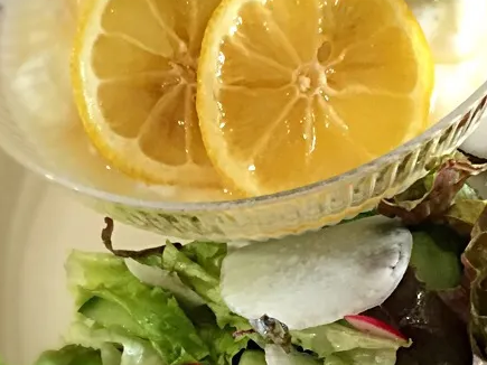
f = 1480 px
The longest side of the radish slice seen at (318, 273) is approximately 0.044 m.
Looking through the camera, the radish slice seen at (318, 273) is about 0.331 m away.
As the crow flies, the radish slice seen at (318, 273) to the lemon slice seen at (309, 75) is 0.048 m.
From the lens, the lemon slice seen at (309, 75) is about 0.305 m away.
